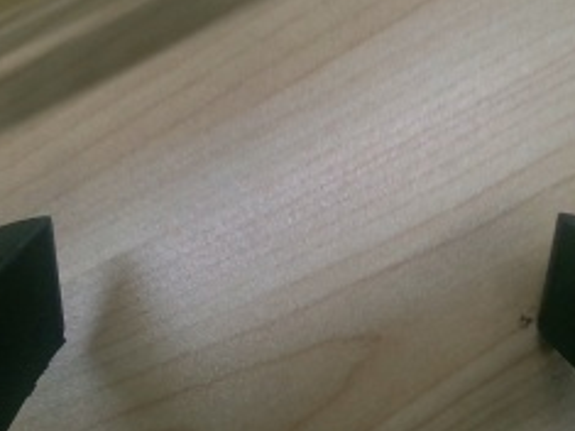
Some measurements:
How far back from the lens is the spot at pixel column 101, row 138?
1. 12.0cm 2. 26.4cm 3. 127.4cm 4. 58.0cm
1. 12.0cm
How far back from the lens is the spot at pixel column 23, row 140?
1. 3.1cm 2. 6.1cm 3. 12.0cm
3. 12.0cm
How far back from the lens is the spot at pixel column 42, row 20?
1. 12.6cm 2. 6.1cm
1. 12.6cm
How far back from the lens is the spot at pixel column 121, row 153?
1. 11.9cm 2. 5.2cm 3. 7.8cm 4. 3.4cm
1. 11.9cm
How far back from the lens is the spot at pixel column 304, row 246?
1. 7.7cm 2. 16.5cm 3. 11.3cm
3. 11.3cm
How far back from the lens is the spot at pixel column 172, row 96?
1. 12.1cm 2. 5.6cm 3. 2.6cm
1. 12.1cm
